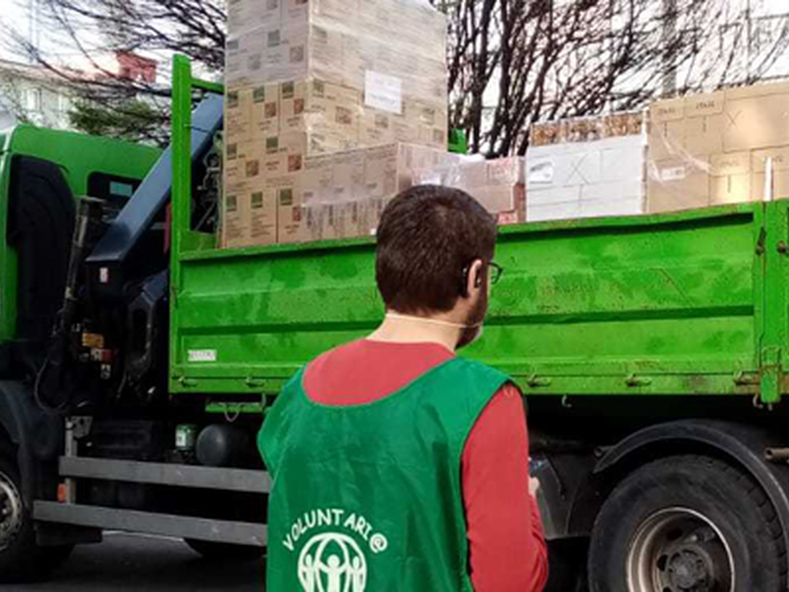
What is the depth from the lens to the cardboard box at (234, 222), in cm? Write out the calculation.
Edge pixels: (235, 189), (232, 247)
Actual size across the view ~ 28.2 cm
Apparent size = sqrt((235 - 232)**2 + (247 - 189)**2) = 58 px
Focal length ~ 1510 px
Depth = focal length * actual size / apparent size = 1510 * 28.2 / 58 = 734.2 cm
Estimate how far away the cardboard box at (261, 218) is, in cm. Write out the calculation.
Edge pixels: (266, 184), (265, 244)
Actual size across the view ~ 28.6 cm
Apparent size = sqrt((266 - 265)**2 + (244 - 184)**2) = 60 px
Depth = focal length * actual size / apparent size = 1510 * 28.6 / 60 = 719.8 cm
